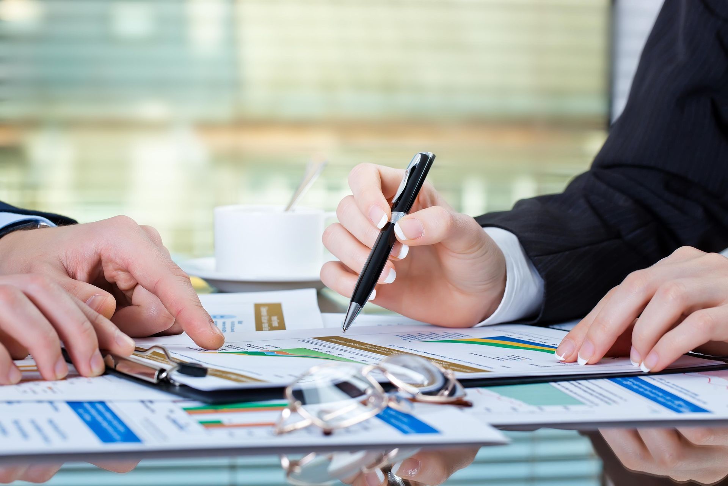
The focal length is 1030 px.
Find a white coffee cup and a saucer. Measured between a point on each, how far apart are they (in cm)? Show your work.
White coffee cup: pixel (269, 241), depth ≈ 91.2 cm
Saucer: pixel (246, 281), depth ≈ 91.0 cm
Gap across the image ≈ 4.1 cm
Depth gap = 91.2 − 91.0 = 0.2 cm
Distance = √(gap across the image² + depth gap²) = √(4.1² + 0.2²) = 4.1 cm
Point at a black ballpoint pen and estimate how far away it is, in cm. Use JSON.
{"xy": [388, 234], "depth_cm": 68.7}
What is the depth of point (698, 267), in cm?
64.3
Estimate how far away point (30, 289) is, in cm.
57.1
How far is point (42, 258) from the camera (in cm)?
68.3
